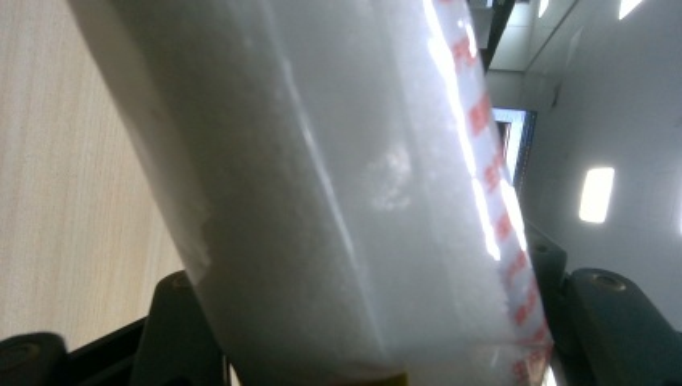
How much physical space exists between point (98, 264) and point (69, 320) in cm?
3.2

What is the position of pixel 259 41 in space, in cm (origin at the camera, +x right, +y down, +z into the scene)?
(-1.1, -2.0, 4.6)

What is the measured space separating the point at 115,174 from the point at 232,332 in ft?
0.587

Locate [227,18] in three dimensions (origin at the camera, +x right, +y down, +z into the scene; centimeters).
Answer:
(-1.5, -2.3, 4.5)

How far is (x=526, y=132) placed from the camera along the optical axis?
2389 mm

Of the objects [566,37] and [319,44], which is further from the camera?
[566,37]

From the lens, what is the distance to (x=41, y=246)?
6.59 inches

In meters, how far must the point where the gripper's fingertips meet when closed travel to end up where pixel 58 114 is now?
0.157

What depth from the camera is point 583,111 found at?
2.133 metres

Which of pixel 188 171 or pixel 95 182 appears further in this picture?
pixel 95 182

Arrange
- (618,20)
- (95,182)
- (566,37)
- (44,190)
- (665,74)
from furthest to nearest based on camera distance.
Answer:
(566,37)
(618,20)
(665,74)
(95,182)
(44,190)

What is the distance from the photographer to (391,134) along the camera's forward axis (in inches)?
2.06

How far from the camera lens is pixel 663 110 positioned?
5.464ft

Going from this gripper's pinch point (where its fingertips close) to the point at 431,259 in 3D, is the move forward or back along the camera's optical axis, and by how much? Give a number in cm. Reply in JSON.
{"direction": "back", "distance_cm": 5.4}

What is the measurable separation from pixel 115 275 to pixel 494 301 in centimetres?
22.5

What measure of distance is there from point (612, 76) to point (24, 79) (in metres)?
2.524

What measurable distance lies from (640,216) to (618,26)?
1.033 m

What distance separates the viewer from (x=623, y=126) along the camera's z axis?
185.6 centimetres

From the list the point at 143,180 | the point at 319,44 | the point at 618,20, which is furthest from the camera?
the point at 618,20

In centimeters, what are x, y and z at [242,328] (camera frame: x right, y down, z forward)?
(-1.7, 2.4, 6.1)

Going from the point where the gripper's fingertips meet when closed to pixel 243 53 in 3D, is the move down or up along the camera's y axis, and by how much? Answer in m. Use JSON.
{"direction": "up", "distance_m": 0.025}

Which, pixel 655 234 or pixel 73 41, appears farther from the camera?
pixel 655 234

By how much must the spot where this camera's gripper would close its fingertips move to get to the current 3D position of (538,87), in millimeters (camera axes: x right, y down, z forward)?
(1323, -715, 2230)

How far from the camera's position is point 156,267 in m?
0.244

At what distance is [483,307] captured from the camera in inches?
2.40

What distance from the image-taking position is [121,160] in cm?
20.2

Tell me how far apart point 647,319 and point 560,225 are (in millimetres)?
2621
